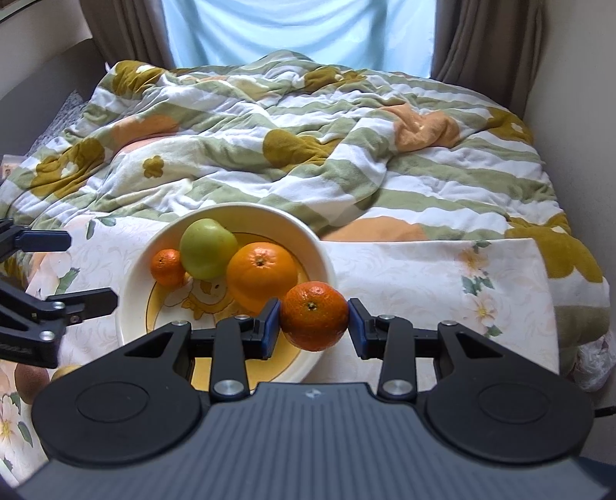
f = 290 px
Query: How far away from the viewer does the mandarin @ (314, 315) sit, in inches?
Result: Maybe 4.6 inches.
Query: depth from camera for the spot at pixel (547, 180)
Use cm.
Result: The camera is 54.6 centimetres from the spot at pixel (547, 180).
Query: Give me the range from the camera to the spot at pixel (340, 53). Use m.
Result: Around 1.112 metres.
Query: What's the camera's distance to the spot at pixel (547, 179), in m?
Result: Approximately 0.550 metres.
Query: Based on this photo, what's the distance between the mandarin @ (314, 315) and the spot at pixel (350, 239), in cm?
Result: My estimate is 34.7 centimetres.
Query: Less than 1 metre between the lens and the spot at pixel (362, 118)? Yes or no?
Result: yes
